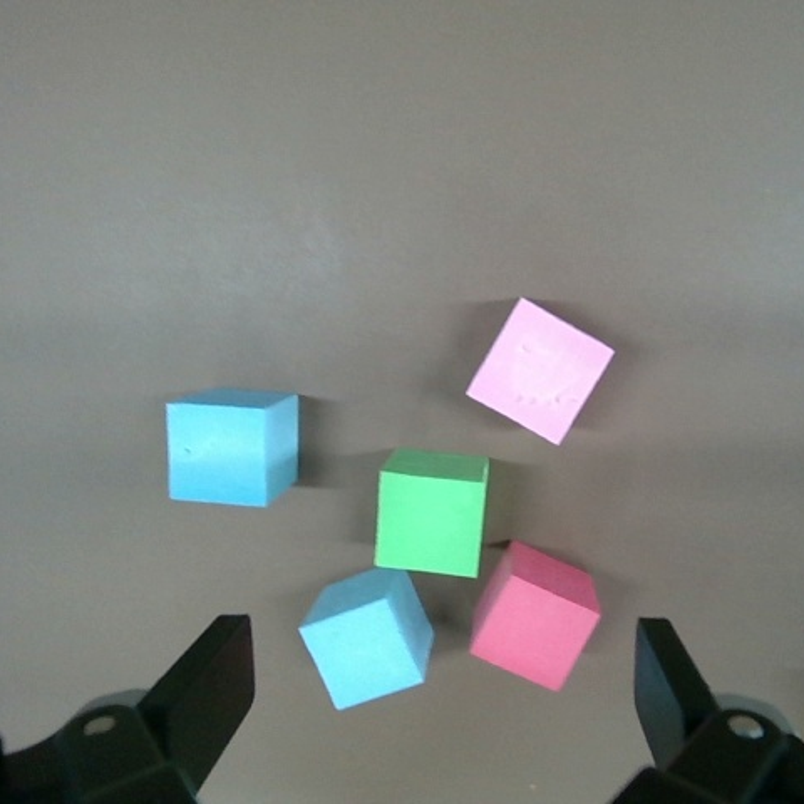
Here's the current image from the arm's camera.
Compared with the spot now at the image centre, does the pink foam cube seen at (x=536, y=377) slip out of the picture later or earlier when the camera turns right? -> later
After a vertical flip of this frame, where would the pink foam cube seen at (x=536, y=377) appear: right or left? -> right
